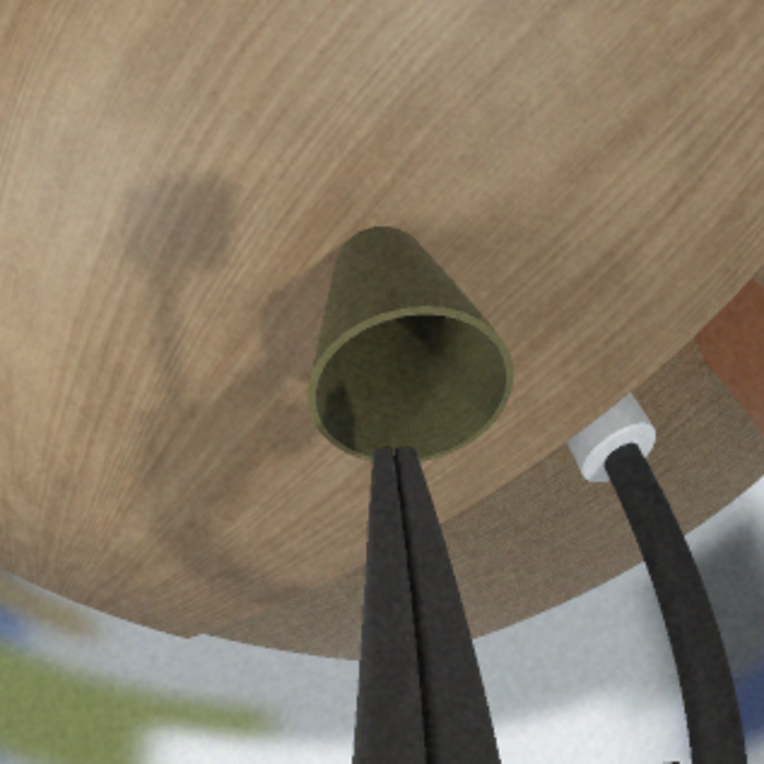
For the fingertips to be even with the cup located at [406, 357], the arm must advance 91 mm.
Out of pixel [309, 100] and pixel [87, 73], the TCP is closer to pixel [309, 100].
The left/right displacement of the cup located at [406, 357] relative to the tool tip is 20 mm to the right.
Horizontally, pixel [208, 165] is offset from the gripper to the left.
